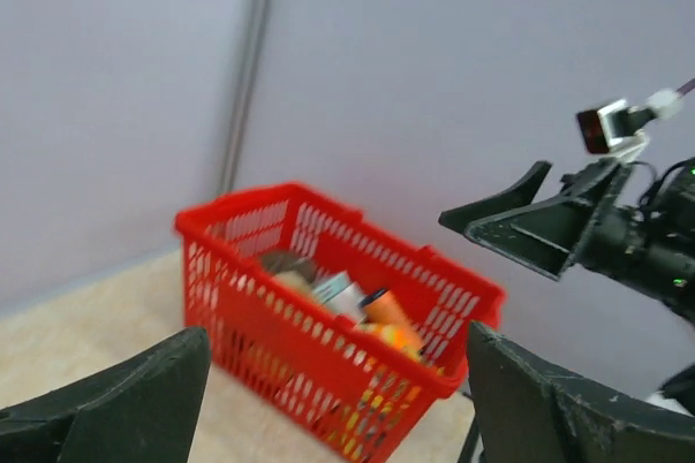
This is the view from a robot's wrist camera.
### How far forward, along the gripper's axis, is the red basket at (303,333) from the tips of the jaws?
0.242 m

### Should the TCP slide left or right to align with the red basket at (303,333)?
Left

